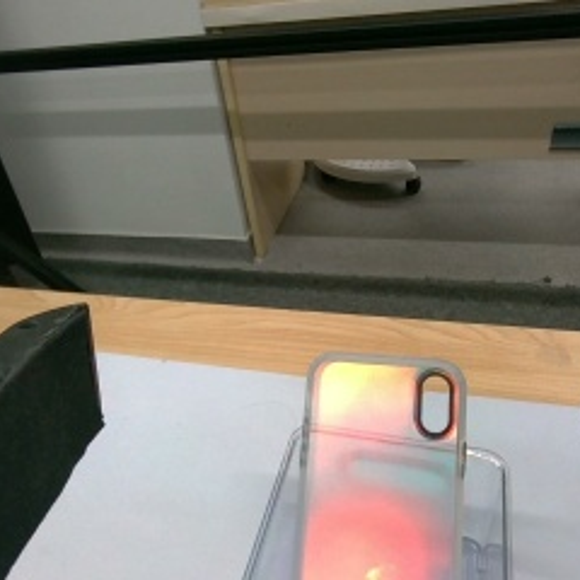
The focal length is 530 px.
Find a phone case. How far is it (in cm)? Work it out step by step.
Position in the image: (383, 460)
Opposite edges: (303, 467), (462, 470)
Size in pixels = sqrt((462 - 303)^2 + (470 - 467)^2) = 159 px
Physical size ≈ 7.2 cm
Distance = focal length * physical size / size in pixels = 530 * 7.2 / 159 = 24.0 cm
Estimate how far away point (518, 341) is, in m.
0.414
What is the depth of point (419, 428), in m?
0.241
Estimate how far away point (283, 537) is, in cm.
28.0
